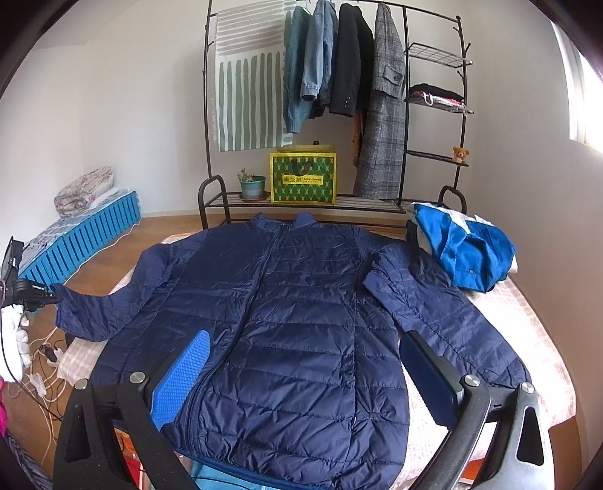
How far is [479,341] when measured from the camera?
31.6 centimetres

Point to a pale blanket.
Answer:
[528, 313]

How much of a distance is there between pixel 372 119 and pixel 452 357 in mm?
908

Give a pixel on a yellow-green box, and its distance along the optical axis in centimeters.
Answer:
(302,178), 110.7 centimeters

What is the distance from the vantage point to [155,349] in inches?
12.80

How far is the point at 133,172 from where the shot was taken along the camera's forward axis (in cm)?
166.6

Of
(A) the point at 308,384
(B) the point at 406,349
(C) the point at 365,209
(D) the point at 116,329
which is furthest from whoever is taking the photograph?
(C) the point at 365,209

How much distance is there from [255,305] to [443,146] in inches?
61.44

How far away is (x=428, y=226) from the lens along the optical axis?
494 millimetres

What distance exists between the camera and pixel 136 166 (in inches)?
64.40

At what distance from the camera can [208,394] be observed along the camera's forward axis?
0.790 feet

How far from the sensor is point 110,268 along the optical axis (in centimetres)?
113.3

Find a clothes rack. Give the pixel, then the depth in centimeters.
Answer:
[406,126], 89.1 centimeters

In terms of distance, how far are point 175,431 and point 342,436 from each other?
20.7 centimetres

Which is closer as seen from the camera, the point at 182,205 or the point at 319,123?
the point at 319,123

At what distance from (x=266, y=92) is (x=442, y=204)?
1214mm

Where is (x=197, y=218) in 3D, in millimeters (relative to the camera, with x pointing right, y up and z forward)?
(-794, 321, 1622)

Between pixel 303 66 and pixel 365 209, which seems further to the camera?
pixel 365 209

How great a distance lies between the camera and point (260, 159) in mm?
1490

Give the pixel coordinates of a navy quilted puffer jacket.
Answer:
(302, 320)

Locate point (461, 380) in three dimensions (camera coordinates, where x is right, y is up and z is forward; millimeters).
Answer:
(60, -45, 63)
